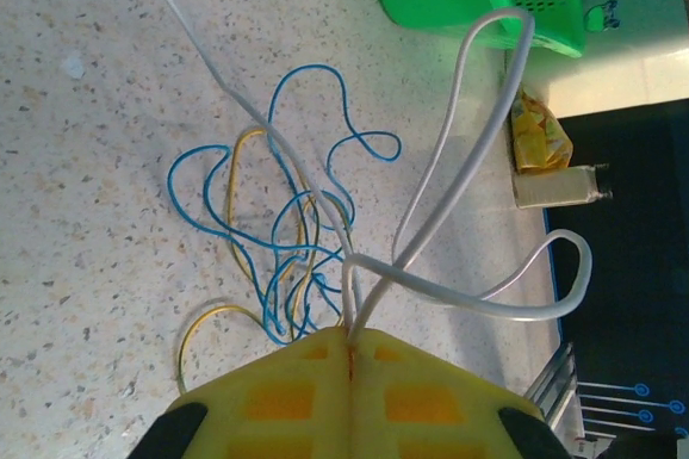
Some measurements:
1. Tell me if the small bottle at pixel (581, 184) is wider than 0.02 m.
yes
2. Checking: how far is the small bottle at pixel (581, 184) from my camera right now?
0.526 m
